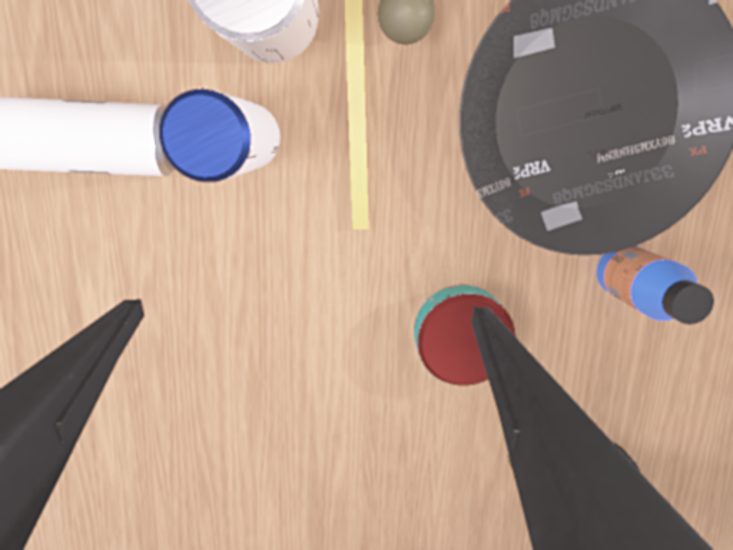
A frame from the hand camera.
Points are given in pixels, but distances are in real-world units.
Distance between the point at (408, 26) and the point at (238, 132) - 160 mm
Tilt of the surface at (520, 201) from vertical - 54°
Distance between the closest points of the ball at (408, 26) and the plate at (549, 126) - 36 mm
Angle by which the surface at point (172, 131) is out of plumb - 90°
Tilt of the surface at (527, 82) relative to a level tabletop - 0°
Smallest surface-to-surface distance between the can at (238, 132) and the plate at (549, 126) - 141 mm
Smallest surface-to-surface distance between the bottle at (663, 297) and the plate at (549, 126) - 5 mm
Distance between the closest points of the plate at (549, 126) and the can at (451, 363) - 55 mm
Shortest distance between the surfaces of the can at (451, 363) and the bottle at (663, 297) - 88 mm
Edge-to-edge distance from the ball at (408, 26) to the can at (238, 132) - 106 mm
